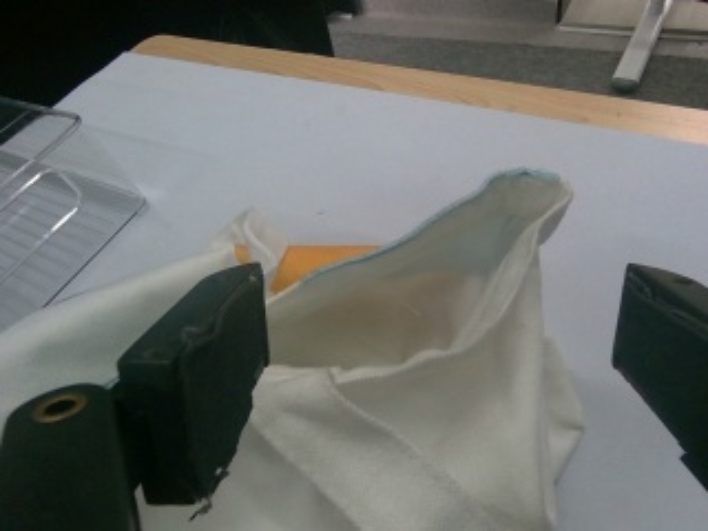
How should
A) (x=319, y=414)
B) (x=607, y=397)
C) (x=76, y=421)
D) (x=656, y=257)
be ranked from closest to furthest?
1. (x=76, y=421)
2. (x=319, y=414)
3. (x=607, y=397)
4. (x=656, y=257)

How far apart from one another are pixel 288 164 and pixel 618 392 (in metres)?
0.26

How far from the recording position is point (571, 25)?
144.1cm

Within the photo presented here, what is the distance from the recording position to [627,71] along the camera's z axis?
1208 millimetres

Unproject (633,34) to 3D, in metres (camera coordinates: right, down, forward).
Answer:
(0.795, -0.659, 1.290)

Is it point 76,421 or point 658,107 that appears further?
point 658,107

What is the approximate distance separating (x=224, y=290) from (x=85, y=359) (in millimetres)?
152

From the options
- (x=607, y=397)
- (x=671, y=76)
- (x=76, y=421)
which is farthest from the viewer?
(x=671, y=76)

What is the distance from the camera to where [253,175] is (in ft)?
1.20

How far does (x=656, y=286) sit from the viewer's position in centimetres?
7.9

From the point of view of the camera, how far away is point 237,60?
1.672 feet

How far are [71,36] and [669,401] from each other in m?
1.06

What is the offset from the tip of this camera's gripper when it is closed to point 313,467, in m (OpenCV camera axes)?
(-0.029, 0.042, 0.004)

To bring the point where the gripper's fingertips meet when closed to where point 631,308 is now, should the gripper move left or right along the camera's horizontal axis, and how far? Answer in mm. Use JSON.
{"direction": "right", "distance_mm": 31}

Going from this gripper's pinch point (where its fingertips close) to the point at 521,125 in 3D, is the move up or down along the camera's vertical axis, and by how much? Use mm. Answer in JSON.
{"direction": "up", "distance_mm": 104}

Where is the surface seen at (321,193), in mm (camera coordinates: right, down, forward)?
(-21, -50, 336)

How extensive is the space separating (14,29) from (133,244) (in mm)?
706

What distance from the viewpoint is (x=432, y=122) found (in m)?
0.35

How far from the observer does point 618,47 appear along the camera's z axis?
1.33 m

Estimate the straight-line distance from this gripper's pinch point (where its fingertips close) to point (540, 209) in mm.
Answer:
65

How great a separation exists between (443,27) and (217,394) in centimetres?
176.2

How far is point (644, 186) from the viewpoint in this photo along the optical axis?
0.879 feet

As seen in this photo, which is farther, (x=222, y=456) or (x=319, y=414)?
(x=319, y=414)

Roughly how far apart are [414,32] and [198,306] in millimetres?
1751

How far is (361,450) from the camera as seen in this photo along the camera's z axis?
0.12 m

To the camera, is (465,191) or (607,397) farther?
(465,191)

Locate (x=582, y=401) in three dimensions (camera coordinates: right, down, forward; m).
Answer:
(0.104, 0.062, 0.208)
